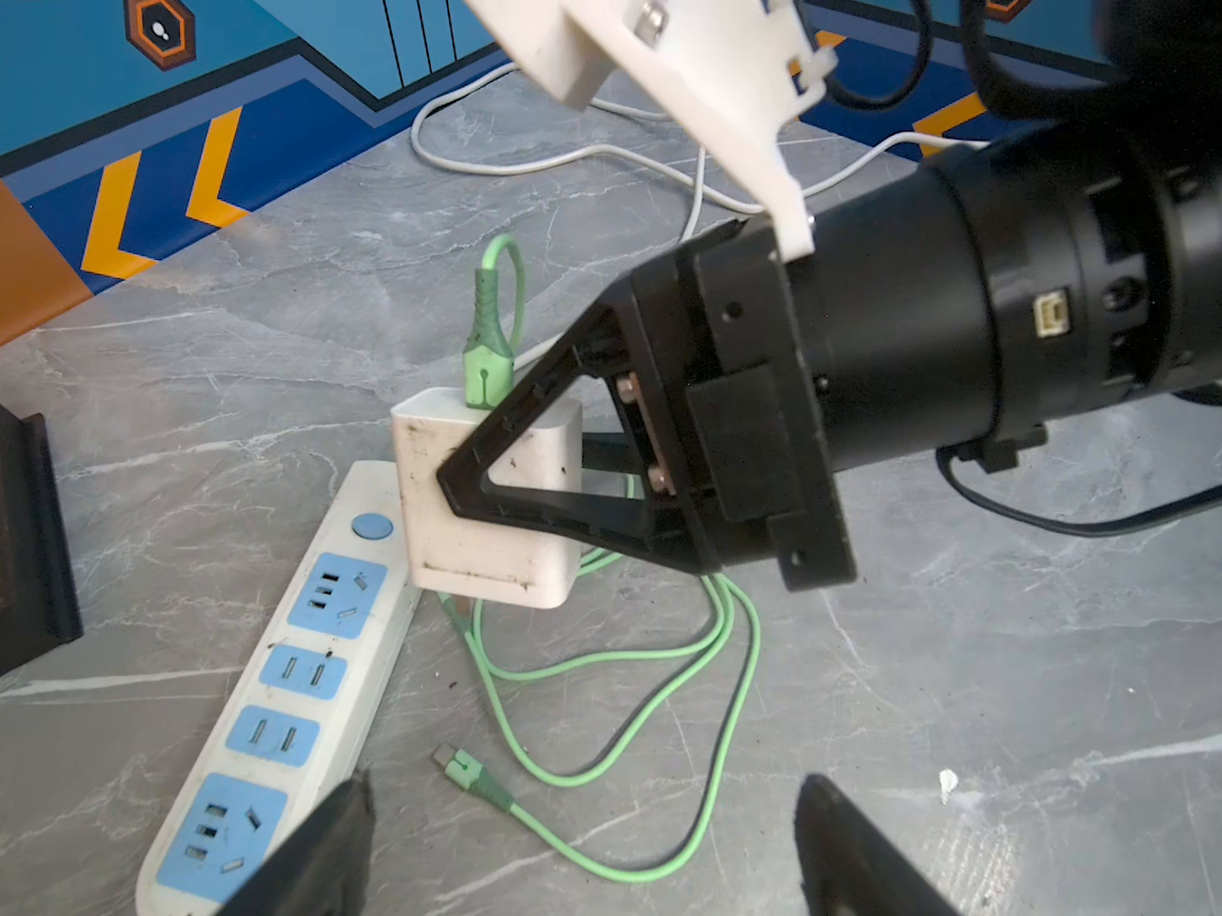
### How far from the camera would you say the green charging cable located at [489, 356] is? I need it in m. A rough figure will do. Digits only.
0.16

